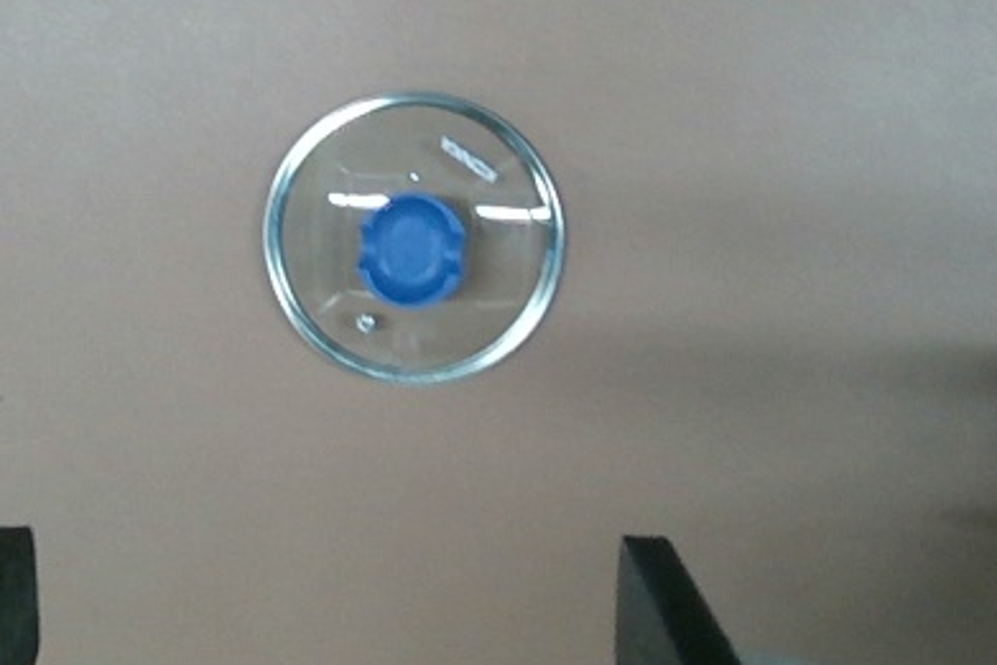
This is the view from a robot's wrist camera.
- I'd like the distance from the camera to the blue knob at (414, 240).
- Roughly 20.4 inches.
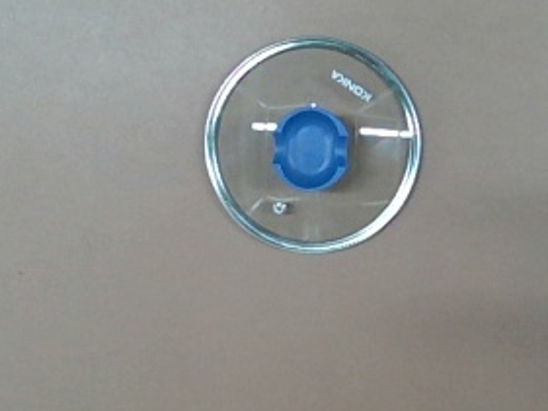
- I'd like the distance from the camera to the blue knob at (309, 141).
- Roughly 21.7 inches.
